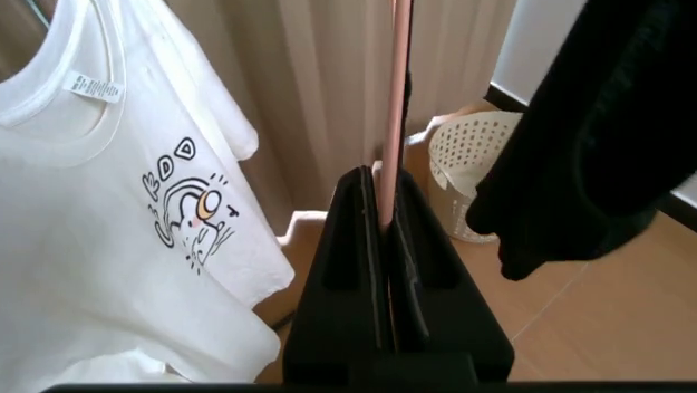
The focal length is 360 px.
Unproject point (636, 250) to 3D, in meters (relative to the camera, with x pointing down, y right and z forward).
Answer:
(0.191, 1.011, 1.280)

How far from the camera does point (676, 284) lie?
3.951 feet

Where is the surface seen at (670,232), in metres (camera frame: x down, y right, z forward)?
(0.131, 1.162, 1.314)

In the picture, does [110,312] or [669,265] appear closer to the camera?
[110,312]

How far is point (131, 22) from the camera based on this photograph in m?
0.40

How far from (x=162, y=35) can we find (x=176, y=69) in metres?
0.04

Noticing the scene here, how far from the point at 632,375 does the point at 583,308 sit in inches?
8.18

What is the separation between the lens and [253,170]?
1.05m

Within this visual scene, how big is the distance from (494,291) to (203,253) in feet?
3.18

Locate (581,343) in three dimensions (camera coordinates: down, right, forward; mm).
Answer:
(449, 712, 1113)

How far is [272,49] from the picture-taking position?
2.820 ft

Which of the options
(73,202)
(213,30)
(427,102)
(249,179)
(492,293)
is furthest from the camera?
(427,102)

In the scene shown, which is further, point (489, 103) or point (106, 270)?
point (489, 103)

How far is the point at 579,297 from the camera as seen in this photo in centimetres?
119.7

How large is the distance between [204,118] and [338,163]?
839 mm

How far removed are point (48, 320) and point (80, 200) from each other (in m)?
0.11

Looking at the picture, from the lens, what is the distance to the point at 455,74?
1.43 metres

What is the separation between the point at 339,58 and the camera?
1017 mm

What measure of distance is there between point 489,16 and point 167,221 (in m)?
1.30

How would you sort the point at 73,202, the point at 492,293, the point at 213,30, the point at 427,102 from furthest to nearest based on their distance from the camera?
1. the point at 427,102
2. the point at 492,293
3. the point at 213,30
4. the point at 73,202

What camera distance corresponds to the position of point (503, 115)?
4.141 ft

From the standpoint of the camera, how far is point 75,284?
1.071 ft

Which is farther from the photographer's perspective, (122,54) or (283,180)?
(283,180)
